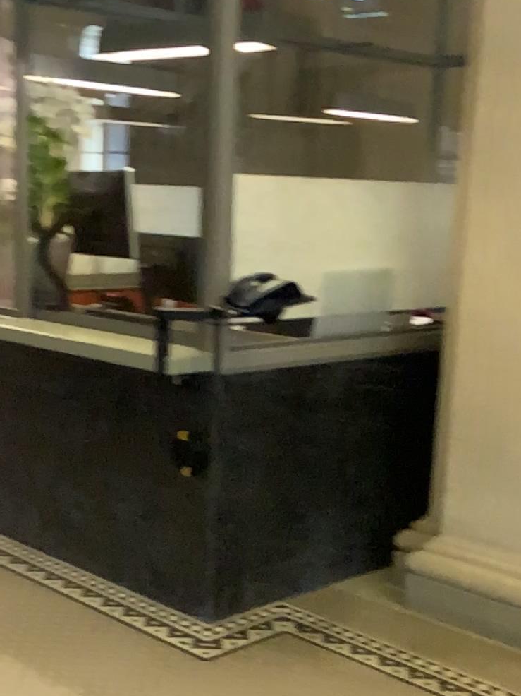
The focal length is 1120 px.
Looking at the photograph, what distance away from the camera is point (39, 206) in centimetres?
492

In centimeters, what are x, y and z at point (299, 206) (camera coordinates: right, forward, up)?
(14, 414, 51)

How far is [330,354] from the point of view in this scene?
4269 millimetres

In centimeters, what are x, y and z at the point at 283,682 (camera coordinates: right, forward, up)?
(7, 352, -107)

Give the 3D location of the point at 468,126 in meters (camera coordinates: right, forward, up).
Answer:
(0.72, 4.02, 0.76)

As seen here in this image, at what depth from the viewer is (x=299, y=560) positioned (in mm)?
4305

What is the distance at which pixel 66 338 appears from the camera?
162 inches

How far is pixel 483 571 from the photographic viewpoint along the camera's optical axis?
3.96 meters

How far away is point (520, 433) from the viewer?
3.92 meters

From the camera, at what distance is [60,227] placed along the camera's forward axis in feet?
16.1

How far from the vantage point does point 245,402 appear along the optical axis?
4013mm

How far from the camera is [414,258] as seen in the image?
15.3 ft

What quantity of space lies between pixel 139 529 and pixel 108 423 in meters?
0.43
